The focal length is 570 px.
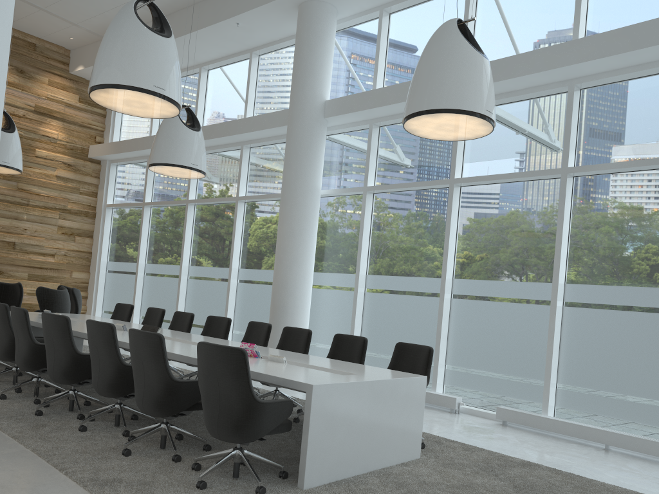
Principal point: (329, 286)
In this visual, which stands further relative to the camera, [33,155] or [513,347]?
[33,155]

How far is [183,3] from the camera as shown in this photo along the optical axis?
1085cm

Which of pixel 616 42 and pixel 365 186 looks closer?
pixel 616 42

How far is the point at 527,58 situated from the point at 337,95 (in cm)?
376

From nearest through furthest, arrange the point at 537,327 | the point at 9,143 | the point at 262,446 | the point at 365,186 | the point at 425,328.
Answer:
1. the point at 262,446
2. the point at 537,327
3. the point at 425,328
4. the point at 365,186
5. the point at 9,143

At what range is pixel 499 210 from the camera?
7.67 meters

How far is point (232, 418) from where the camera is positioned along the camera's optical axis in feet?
12.5

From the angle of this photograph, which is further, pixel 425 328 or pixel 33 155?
pixel 33 155

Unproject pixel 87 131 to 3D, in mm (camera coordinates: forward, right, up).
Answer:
(13972, -5916, 3796)

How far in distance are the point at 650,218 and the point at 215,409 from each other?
5.24 meters

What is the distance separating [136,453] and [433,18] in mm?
7524

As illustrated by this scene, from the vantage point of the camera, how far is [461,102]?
5.05 meters

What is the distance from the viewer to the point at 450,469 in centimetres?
479

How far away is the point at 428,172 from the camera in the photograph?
8.52 metres

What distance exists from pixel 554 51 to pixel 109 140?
432 inches

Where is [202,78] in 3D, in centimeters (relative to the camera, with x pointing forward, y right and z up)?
(1228, -273, 447)

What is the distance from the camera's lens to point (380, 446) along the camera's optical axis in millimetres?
4599

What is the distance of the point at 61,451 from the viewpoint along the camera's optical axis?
4310 millimetres

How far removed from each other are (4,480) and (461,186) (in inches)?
257

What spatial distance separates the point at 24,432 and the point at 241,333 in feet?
21.0

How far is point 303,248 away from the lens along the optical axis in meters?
9.16

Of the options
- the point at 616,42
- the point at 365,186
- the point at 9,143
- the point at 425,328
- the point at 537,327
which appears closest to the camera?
the point at 616,42

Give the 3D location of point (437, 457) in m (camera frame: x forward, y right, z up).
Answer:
(5.16, 0.98, -1.54)
